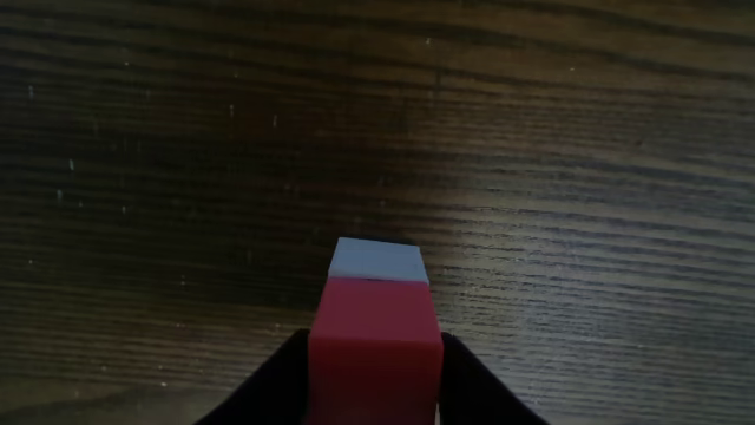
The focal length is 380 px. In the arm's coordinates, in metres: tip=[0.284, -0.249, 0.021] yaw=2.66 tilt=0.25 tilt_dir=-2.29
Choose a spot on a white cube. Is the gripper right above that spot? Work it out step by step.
White cube: pixel (378, 260)
Going straight down, the gripper lands at: (370, 355)
Offset right in the image ≈ 0.002 m
Offset up in the image ≈ 0.020 m
Image right, in the arm's axes = (cos(yaw), sin(yaw)) = (cos(2.66), sin(2.66)) = (-0.886, 0.463)
Image up, in the arm's axes = (-sin(yaw), cos(yaw)) = (-0.463, -0.886)
Move = offset right * image right + offset up * image up = 0.002 * (-0.886, 0.463) + 0.020 * (-0.463, -0.886) = (-0.011, -0.017) m
New position = tip + move = (0.284, -0.249) + (-0.011, -0.017) = (0.273, -0.266) m
Distance to move = sqrt((-0.011)^2 + (-0.017)^2) = 0.02025 m
Lined up (within 0.02 m)? 0.02025 >= 0.02, so no
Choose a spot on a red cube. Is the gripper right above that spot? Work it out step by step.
Red cube: pixel (376, 361)
Going straight down, the gripper lands at: (370, 355)
Offset right in the image ≈ 0.002 m
Offset up in the image ≈ 0.012 m
Image right, in the arm's axes = (cos(yaw), sin(yaw)) = (cos(2.66), sin(2.66)) = (-0.886, 0.463)
Image up, in the arm's axes = (-sin(yaw), cos(yaw)) = (-0.463, -0.886)
Move = offset right * image right + offset up * image up = 0.002 * (-0.886, 0.463) + 0.012 * (-0.463, -0.886) = (-0.007, -0.010) m
New position = tip + move = (0.284, -0.249) + (-0.007, -0.010) = (0.277, -0.259) m
Distance to move = sqrt((-0.007)^2 + (-0.010)^2) = 0.012 m
Lined up (within 0.02 m)? 0.012 < 0.02, so yes
